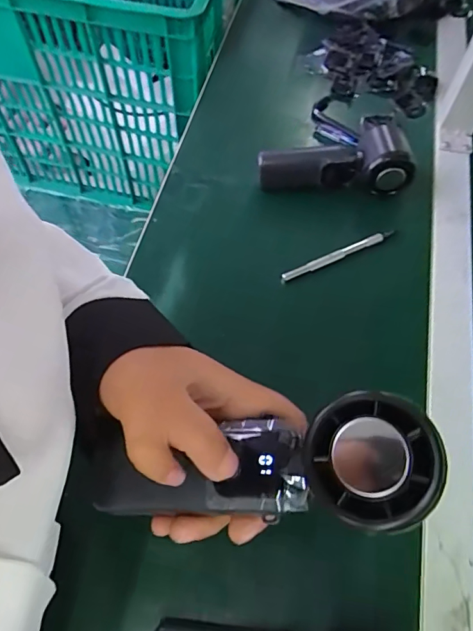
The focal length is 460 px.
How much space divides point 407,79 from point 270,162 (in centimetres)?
26.1

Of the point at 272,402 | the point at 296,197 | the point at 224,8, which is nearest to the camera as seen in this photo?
the point at 272,402

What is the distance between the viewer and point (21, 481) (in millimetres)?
163

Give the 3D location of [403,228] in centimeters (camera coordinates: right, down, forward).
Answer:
(17.5, -9.1, 48.2)

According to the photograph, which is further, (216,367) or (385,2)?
(385,2)

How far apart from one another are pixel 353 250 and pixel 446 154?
0.636 feet

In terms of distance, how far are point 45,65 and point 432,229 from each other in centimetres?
63.3

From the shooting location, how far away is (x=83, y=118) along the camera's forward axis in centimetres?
79.9

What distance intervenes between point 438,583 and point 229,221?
37.8 centimetres

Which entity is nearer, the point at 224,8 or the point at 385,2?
the point at 385,2

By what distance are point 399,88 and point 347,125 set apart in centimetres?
9.9

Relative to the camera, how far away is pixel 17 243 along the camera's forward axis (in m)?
0.17

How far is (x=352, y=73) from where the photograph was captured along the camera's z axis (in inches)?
23.76

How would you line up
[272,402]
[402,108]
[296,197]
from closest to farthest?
[272,402] → [296,197] → [402,108]

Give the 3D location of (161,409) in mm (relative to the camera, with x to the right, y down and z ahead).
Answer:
(-33, 41, 203)

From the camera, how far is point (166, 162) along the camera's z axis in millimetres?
845

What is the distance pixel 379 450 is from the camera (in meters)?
0.18

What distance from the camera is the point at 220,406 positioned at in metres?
0.23

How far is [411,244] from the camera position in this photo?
48.1 cm

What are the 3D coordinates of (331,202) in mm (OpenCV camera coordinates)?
(103, -122, 500)

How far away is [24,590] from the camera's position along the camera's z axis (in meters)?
0.15

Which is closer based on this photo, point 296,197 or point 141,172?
point 296,197

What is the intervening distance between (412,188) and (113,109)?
20.78 inches
